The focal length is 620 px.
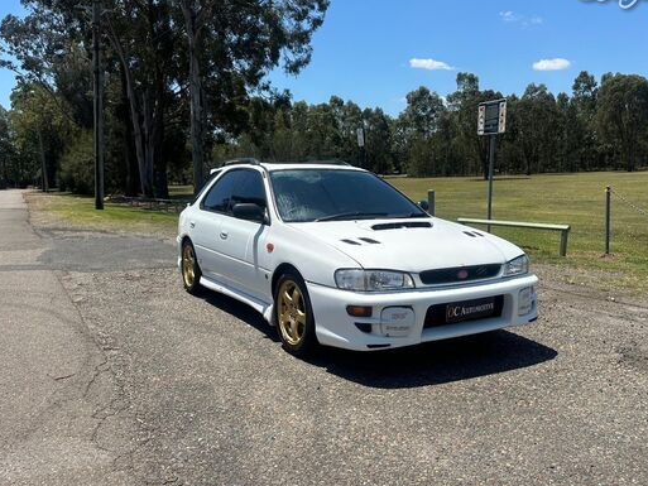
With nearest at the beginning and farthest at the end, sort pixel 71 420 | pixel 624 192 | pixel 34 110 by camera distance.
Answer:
pixel 71 420
pixel 624 192
pixel 34 110

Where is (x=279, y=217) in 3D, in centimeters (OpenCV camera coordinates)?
(-41, -23, 577)

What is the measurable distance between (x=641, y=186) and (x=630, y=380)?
148 ft

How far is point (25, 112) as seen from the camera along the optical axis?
5748cm

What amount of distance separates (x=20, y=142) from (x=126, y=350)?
7403 cm

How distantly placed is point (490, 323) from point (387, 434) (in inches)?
62.9

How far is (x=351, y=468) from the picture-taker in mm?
3308

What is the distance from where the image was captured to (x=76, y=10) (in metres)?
31.4

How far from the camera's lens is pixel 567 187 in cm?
4755

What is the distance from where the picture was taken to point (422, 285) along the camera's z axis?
463cm

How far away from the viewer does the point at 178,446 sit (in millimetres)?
3658

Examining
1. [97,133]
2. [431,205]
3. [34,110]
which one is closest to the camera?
[431,205]

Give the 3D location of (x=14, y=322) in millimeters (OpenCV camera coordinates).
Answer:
(-3234, 836, 6659)

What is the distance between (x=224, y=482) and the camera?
322 cm

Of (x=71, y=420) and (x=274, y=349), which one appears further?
(x=274, y=349)

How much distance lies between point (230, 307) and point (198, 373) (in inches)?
90.0

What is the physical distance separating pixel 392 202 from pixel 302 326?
1.79m

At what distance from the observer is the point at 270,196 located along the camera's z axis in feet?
19.9

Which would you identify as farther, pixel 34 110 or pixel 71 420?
pixel 34 110

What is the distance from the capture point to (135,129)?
116 feet

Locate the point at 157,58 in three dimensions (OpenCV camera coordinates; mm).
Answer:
(-8262, -9160, 31460)

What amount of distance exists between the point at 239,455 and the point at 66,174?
52.3 meters
